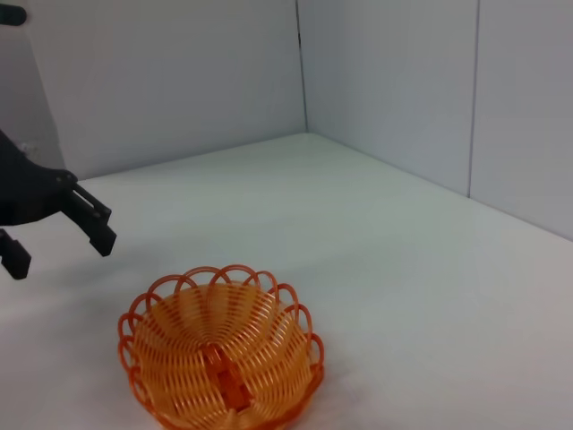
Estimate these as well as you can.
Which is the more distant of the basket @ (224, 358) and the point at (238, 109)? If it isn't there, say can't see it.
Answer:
The point at (238, 109)
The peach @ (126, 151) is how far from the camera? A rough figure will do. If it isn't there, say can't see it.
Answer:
can't see it
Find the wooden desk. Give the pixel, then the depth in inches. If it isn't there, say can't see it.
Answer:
can't see it
